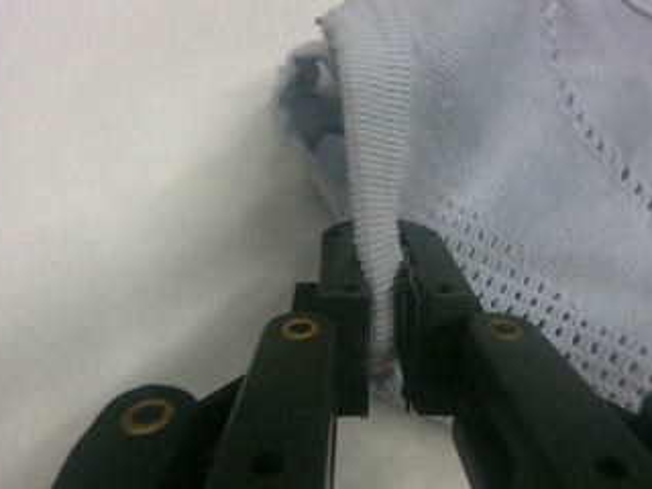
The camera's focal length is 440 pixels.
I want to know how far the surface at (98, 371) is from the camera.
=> 11.9 cm
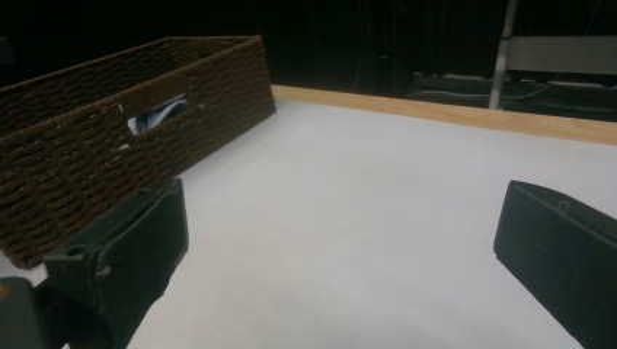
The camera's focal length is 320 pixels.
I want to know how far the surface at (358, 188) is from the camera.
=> 33.0 cm
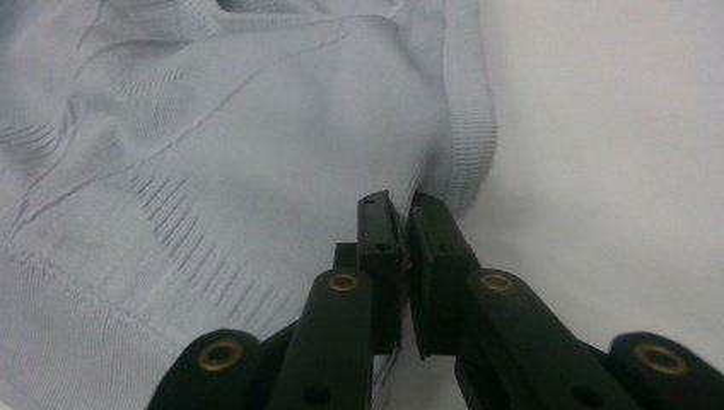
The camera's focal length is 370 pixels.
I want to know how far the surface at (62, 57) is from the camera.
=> 20.8 cm
